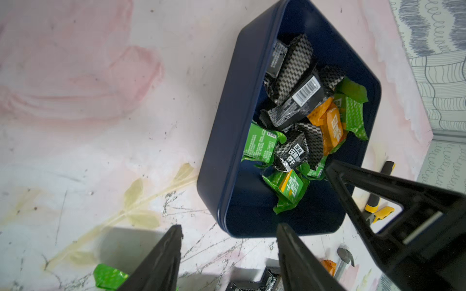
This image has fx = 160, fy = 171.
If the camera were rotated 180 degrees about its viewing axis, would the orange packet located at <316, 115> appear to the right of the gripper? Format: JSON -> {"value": "no"}
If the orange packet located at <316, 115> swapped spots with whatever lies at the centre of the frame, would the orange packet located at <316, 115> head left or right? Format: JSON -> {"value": "left"}
